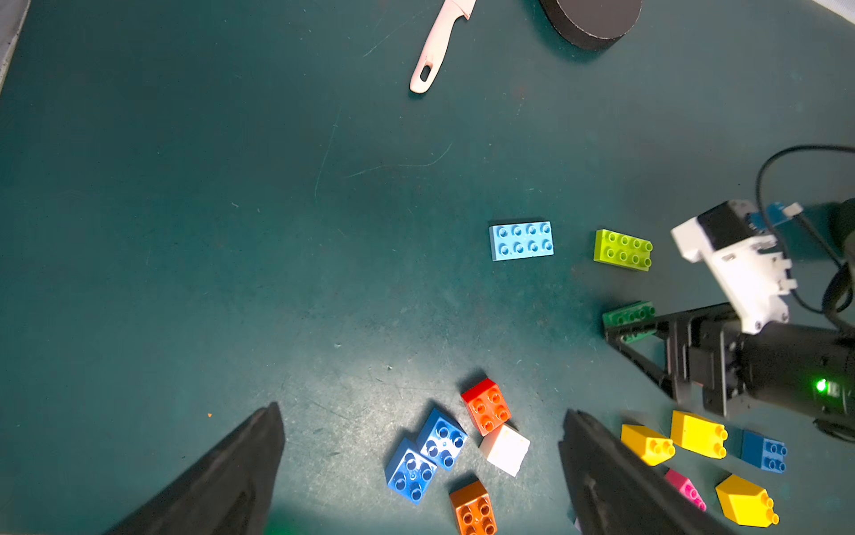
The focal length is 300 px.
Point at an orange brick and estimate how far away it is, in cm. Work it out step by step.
Position in the image: (470, 500)
Endpoints: (456, 516), (492, 506)
Apparent span = sqrt((492 - 456)**2 + (516 - 506)**2) = 37 px
True span ~ 3.2 cm
Distance from the camera = focal length * true span / apparent span = 300 * 3.2 / 37 = 25.9 cm
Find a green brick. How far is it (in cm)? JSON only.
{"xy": [619, 249], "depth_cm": 31.2}
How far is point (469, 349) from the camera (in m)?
0.280
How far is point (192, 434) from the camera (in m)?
0.229
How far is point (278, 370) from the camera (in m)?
0.245
